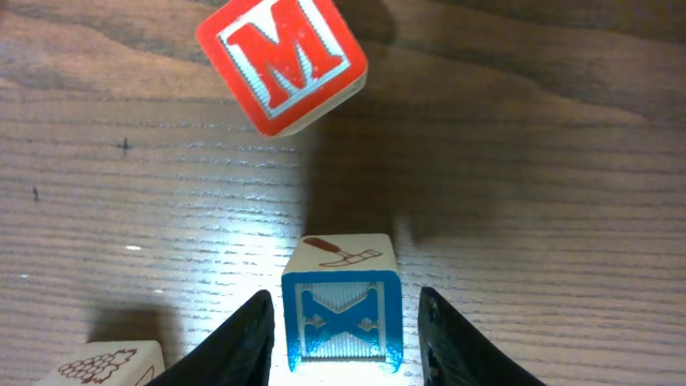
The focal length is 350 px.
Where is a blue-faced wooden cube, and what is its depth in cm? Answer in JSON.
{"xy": [339, 279], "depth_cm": 8.4}
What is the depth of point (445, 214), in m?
0.113
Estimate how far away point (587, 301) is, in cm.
11.6
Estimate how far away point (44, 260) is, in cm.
12.5
